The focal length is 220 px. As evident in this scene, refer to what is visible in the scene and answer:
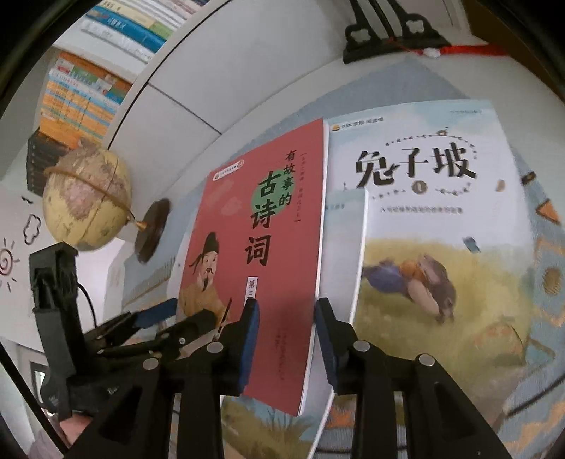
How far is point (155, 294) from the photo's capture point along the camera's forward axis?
299mm

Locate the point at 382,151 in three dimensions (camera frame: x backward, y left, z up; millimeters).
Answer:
(-137, -71, 72)

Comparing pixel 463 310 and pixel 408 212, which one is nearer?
pixel 463 310

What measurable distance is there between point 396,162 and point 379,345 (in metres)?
0.117

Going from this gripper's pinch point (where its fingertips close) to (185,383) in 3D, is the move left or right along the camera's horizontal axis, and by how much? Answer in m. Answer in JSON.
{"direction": "left", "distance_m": 0.034}

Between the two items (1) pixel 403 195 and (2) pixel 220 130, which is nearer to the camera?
(1) pixel 403 195

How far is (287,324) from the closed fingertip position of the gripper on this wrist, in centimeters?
1.1

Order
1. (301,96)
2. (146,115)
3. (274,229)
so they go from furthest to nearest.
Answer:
(146,115) → (301,96) → (274,229)

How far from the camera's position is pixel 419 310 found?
97mm

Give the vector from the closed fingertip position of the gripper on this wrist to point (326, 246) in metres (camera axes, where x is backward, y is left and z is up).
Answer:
(-0.008, -0.025, 0.039)

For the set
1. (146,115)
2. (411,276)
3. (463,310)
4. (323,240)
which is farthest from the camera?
(146,115)

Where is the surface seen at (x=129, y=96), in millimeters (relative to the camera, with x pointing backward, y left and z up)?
(-217, 253, 249)

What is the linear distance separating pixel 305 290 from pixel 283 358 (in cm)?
4.7

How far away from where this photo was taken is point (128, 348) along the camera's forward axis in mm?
114

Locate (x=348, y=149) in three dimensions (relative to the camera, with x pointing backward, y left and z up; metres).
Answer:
(-0.156, -0.050, 0.080)

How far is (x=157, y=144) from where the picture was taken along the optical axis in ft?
1.058

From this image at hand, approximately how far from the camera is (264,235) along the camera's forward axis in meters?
0.167

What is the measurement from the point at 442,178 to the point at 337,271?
0.299 ft

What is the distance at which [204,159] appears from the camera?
336 millimetres

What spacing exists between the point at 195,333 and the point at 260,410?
78 mm

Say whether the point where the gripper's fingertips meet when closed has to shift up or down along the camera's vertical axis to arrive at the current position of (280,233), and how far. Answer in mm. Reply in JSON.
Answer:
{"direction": "up", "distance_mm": 48}

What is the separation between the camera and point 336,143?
0.166 meters

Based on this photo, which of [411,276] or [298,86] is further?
[298,86]

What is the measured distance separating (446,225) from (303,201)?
0.098 meters

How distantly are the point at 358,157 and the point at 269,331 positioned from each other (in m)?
0.141

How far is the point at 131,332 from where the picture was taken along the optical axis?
6.52 inches

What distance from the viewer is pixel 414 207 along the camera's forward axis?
0.373 feet
